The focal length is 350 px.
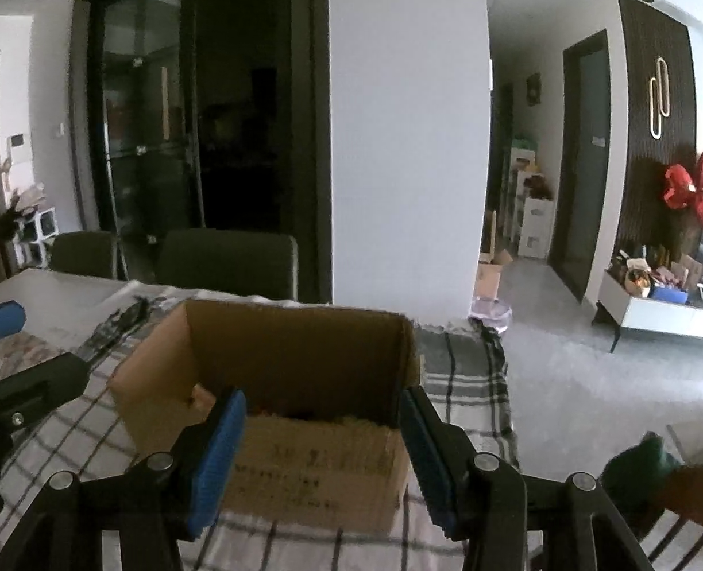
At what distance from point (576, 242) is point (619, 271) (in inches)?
35.17

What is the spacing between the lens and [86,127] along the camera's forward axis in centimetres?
146.1

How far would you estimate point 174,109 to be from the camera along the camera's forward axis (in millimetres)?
1410

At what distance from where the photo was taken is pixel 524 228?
308.5 cm

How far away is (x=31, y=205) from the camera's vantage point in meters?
1.475

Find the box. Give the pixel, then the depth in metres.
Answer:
(317,470), 0.212 metres

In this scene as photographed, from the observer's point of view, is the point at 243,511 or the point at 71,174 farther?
the point at 71,174

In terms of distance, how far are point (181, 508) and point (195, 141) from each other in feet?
5.625

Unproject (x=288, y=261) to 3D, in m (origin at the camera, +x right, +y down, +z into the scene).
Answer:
(-0.130, -0.049, 0.720)

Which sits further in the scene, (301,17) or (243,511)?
(301,17)

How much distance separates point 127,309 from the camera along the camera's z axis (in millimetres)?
622

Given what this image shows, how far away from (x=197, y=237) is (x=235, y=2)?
1.286 meters

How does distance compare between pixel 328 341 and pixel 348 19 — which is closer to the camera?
pixel 328 341

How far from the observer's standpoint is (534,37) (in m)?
2.510

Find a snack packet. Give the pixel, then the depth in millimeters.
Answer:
(203,395), 342 millimeters

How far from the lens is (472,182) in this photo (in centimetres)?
122.2

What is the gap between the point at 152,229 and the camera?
67.41 inches

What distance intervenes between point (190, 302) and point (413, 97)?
113.0 centimetres

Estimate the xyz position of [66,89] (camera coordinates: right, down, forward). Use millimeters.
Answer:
(-1599, -1168, 1299)
